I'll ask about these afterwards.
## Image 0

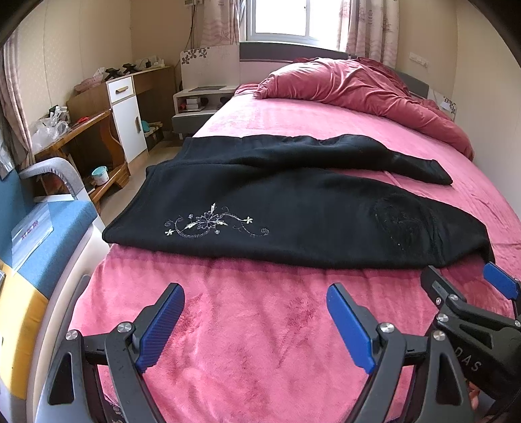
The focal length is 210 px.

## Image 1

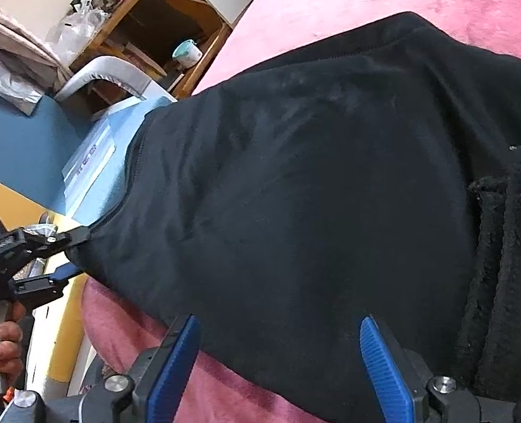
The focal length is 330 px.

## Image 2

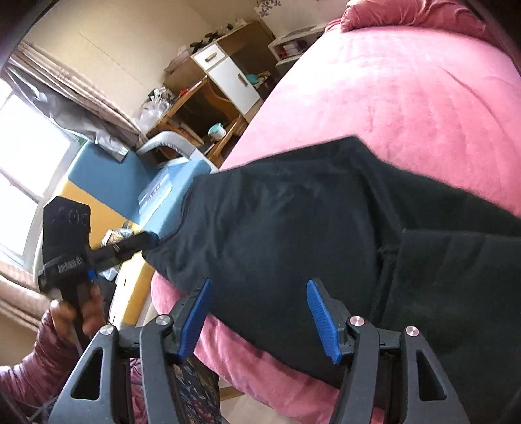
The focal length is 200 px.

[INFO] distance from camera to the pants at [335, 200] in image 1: 18.3 cm
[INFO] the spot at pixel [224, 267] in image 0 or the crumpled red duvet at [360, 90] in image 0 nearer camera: The spot at pixel [224, 267] in image 0
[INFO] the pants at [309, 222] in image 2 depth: 21.2 cm
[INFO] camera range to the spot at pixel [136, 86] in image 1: 83.6 cm
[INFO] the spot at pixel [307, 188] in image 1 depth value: 19.8 cm
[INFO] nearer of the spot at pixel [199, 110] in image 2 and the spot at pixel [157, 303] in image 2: The spot at pixel [157, 303] in image 2
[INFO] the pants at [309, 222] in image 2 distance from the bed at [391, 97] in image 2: 27.0 cm
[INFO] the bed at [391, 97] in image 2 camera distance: 22.7 cm
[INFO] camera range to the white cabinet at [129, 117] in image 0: 115.4 cm
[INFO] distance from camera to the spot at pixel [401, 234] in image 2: 13.8 cm
